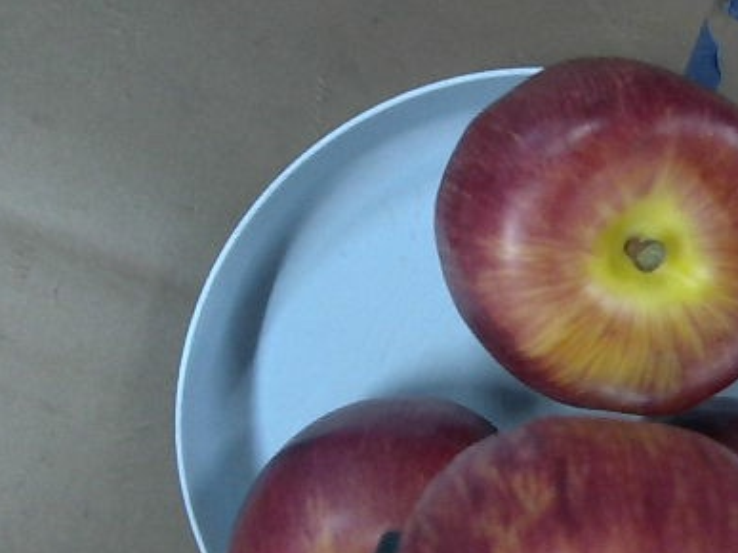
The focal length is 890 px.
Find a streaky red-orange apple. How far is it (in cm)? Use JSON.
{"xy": [620, 218], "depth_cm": 16.7}
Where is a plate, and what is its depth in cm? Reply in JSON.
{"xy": [323, 311], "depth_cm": 23.5}
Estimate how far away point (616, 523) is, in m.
0.11
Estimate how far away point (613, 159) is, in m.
0.17
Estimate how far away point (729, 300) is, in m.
0.17
